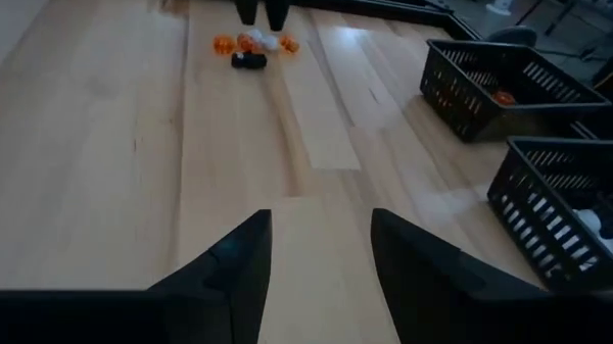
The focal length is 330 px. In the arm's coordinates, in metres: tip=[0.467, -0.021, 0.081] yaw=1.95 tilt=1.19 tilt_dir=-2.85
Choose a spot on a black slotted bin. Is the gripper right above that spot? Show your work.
Black slotted bin: pixel (529, 76)
Going straight down, the gripper lands at: (274, 323)
Error right in the image ≈ 0.279 m
Error up in the image ≈ 0.281 m
Image right, in the arm's axes = (cos(yaw), sin(yaw)) = (cos(1.95), sin(1.95)) = (-0.370, 0.929)
Image up, in the arm's axes = (-sin(yaw), cos(yaw)) = (-0.929, -0.370)
Move = error right × image right + error up × image up = 0.279 × (-0.370, 0.929) + 0.281 × (-0.929, -0.370) = (-0.364, 0.155) m
New position = tip + move = (0.467, -0.021) + (-0.364, 0.155) = (0.103, 0.134) m
Length of the move = √((-0.364)² + 0.155²) = 0.396 m
Lined up (within 0.02 m)? 0.396 ≥ 0.02, so no
